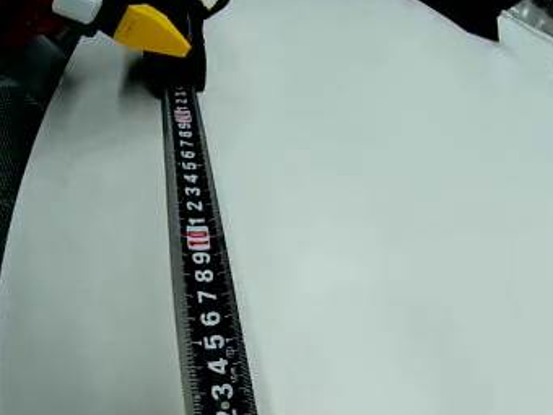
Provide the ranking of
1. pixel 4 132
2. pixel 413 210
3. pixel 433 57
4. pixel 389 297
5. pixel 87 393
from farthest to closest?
1. pixel 433 57
2. pixel 4 132
3. pixel 413 210
4. pixel 389 297
5. pixel 87 393

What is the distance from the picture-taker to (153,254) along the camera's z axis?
6.21 inches

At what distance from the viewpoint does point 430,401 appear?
0.12 meters

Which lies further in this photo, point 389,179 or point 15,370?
point 389,179

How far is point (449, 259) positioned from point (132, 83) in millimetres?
260

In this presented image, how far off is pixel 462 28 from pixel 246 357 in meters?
0.55

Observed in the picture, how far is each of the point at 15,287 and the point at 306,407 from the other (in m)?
0.16

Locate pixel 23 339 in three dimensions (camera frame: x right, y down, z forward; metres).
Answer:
(-0.122, 0.059, 0.124)

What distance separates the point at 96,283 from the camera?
14.6 centimetres

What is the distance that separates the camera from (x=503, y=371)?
0.13 metres

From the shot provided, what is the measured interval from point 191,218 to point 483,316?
0.16 meters

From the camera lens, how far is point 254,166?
0.644 ft

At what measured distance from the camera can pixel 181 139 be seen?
7.77 inches

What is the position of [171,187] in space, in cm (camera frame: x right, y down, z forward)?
(-5.5, -1.1, 17.7)

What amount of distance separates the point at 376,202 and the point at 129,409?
0.16 m

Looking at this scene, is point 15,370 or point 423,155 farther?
point 423,155

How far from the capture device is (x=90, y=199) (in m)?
0.18

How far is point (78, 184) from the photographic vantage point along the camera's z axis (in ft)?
0.61

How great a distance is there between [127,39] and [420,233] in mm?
220

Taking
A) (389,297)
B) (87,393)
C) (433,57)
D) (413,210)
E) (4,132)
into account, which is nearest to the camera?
(87,393)

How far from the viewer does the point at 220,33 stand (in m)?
0.31

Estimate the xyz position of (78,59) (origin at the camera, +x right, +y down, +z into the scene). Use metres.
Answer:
(-0.196, -0.166, 0.295)
